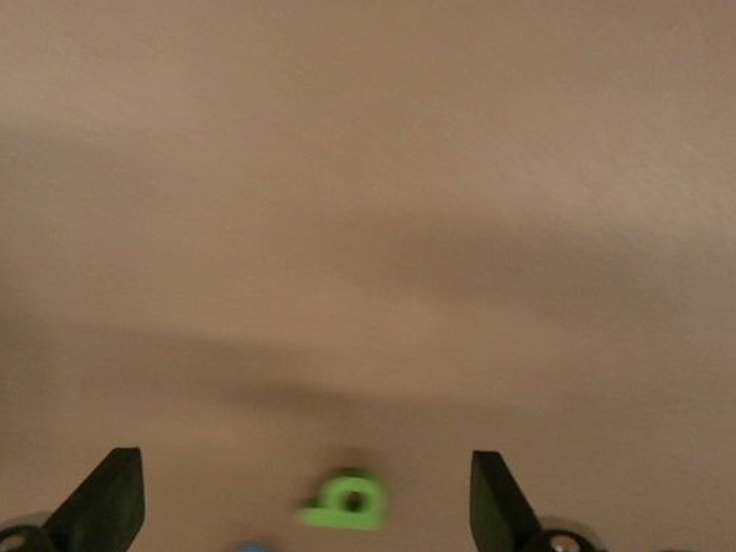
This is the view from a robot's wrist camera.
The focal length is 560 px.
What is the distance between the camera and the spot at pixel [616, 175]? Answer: 22.7 cm.
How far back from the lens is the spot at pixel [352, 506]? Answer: 24.1 cm.
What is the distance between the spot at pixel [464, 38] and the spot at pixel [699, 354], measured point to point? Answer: 16.3 cm.
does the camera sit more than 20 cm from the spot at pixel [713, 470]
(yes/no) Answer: Yes.
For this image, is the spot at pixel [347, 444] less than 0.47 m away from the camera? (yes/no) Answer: Yes.
